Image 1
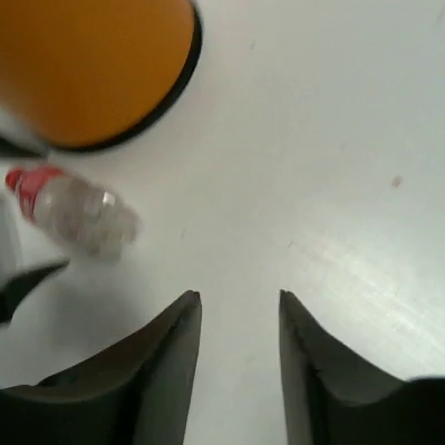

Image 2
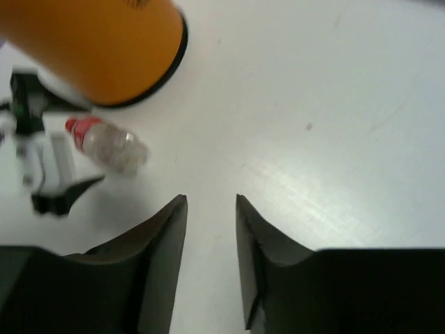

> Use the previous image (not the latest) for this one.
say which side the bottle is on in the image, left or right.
left
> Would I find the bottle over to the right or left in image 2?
left
